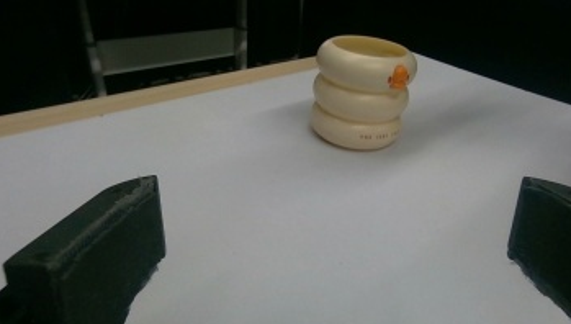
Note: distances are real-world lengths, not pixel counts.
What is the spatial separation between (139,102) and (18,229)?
0.217 metres

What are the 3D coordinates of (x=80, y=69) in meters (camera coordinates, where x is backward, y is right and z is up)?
(-1.507, -0.846, 0.384)

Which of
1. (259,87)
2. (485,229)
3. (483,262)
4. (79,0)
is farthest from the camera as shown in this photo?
(79,0)

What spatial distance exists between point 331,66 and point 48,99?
4.341ft

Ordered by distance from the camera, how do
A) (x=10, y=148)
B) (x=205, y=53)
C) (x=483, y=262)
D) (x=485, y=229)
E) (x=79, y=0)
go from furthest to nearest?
(x=205, y=53) → (x=79, y=0) → (x=10, y=148) → (x=485, y=229) → (x=483, y=262)

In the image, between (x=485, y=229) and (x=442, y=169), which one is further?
(x=442, y=169)

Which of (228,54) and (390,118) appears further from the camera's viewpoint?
(228,54)

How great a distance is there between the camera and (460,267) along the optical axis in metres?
0.248

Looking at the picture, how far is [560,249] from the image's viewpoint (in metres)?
0.072

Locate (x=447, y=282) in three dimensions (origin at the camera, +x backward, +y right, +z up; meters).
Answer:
(-0.237, 0.112, -0.083)

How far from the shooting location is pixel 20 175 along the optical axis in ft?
0.980

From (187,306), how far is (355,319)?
100mm

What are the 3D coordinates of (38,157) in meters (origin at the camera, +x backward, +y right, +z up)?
(-0.322, -0.218, 0.004)

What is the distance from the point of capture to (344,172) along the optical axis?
0.341 metres

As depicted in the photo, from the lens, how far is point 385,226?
0.920 ft

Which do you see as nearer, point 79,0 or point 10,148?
point 10,148

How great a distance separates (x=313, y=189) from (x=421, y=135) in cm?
18.8

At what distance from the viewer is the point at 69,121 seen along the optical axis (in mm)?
387

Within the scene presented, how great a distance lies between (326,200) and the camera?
0.303 meters

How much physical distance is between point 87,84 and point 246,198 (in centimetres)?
152.4

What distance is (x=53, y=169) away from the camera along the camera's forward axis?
30.9 cm

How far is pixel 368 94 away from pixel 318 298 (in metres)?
0.201

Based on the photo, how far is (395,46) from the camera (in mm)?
373
